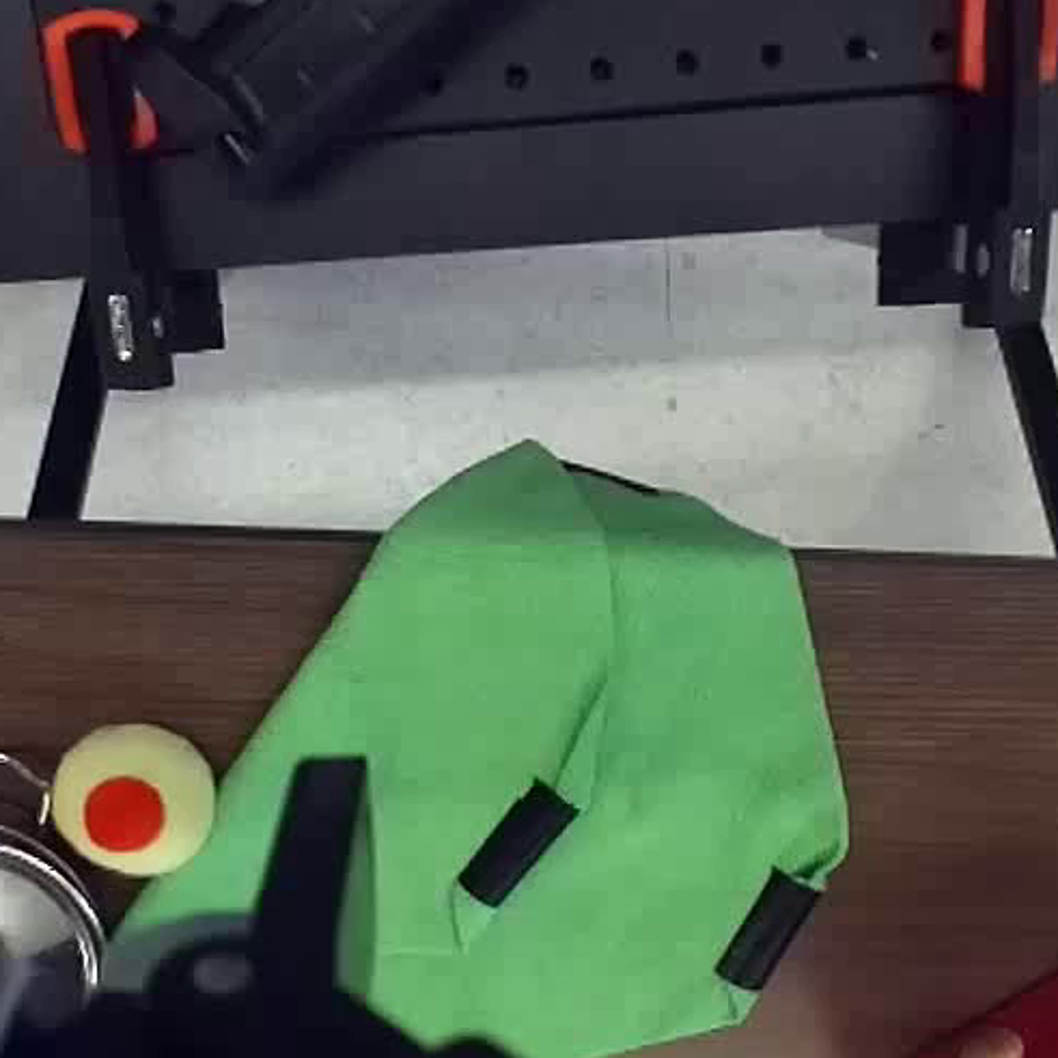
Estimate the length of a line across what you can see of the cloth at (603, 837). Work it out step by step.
Actual span ≈ 20.9 cm
Edges: (308, 653), (785, 951)
Span in pixels = √((785 - 308)² + (951 - 653)²) = 562 px
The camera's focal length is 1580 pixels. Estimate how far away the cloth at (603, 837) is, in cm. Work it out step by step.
Distance from the camera = focal length × actual span / span in pixels = 1580 × 20.9 / 562 = 58.8 cm
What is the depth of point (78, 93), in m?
0.48
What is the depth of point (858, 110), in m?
0.52
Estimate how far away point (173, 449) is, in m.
1.25
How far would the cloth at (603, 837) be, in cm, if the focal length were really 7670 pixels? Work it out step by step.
Distance from the camera = focal length × actual span / span in pixels = 7670 × 20.9 / 562 = 285.2 cm
